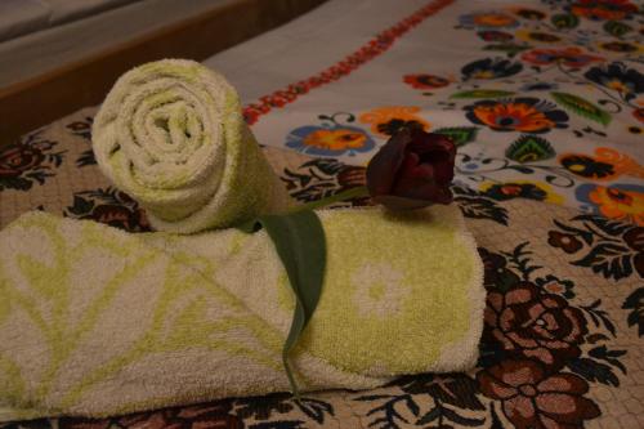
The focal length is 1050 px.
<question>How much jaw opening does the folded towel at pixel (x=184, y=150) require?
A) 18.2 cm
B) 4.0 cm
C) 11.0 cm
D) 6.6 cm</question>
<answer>C</answer>
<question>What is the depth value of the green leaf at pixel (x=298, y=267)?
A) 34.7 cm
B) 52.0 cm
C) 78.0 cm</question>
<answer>C</answer>
